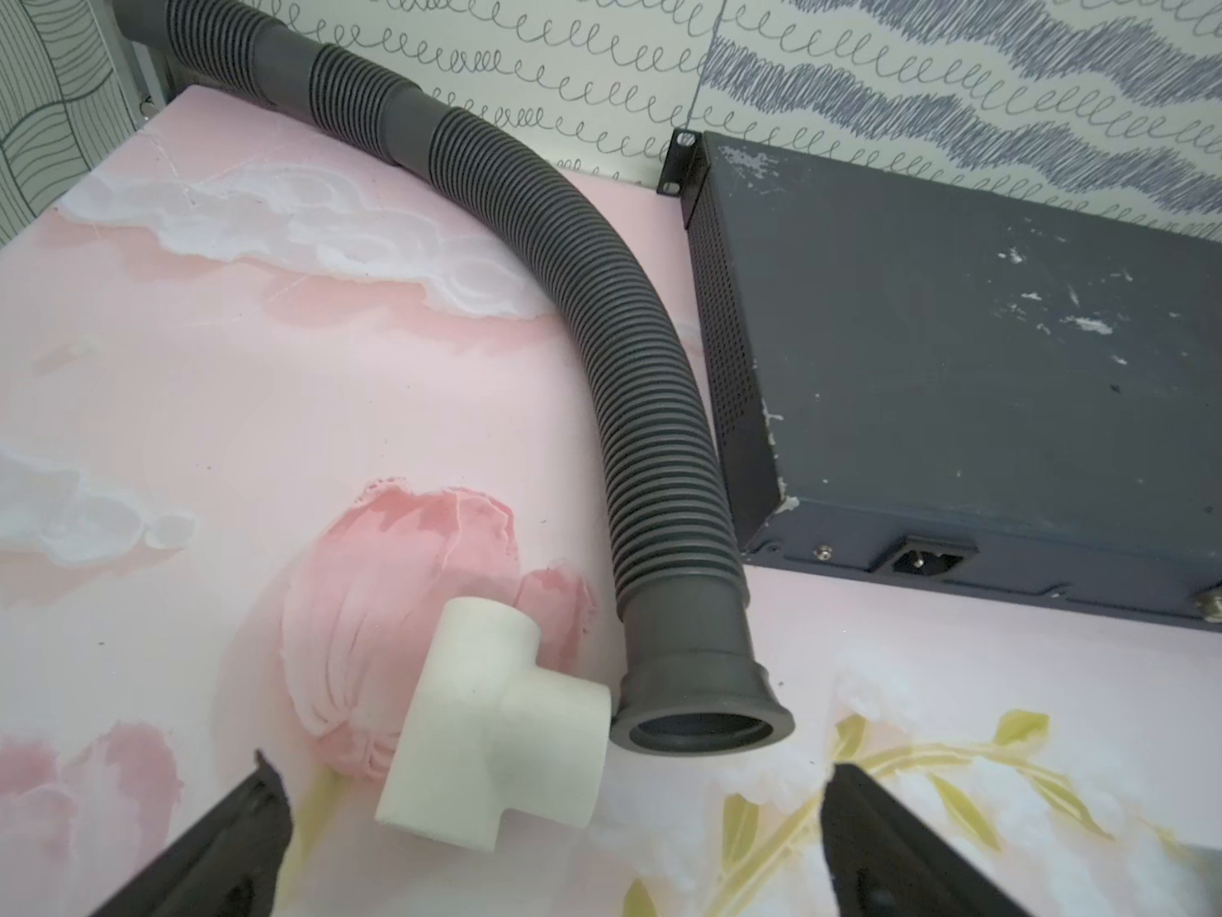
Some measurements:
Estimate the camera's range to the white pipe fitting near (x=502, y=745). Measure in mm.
157 mm
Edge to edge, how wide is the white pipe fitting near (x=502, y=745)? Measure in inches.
2.3 in
